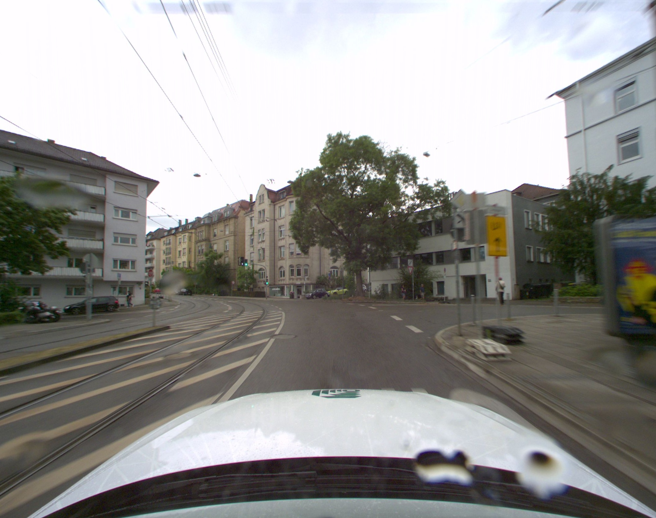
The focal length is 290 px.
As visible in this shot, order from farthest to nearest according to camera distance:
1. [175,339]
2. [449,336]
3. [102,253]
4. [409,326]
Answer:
1. [102,253]
2. [409,326]
3. [175,339]
4. [449,336]

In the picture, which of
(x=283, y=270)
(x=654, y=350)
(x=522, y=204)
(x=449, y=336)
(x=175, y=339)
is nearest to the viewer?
(x=654, y=350)

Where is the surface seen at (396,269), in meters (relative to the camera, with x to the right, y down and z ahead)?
(8.10, 1.31, 34.87)

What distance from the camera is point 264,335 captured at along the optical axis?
28.6ft

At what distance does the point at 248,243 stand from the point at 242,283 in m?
10.3

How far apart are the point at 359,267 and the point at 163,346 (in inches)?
794

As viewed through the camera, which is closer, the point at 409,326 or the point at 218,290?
the point at 409,326

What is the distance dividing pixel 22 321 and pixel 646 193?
36.5 meters

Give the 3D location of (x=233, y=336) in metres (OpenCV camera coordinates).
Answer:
(-2.87, 2.34, 8.84)

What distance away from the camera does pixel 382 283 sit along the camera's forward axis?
119ft

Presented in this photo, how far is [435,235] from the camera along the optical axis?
1236 inches

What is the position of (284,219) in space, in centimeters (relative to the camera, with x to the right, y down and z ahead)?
(-787, -689, 5355)

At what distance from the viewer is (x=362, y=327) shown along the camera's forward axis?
32.5ft

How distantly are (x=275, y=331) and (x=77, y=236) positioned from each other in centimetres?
3233

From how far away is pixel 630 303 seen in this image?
14.2ft

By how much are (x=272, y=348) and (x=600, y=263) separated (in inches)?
255

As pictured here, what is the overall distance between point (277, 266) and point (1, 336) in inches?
1720

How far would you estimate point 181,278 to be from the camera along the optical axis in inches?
2796

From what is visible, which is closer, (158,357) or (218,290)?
(158,357)

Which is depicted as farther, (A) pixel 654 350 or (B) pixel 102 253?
(B) pixel 102 253

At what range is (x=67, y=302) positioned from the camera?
2949 cm

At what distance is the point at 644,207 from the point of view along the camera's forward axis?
1886 cm

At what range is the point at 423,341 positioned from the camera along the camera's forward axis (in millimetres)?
7306
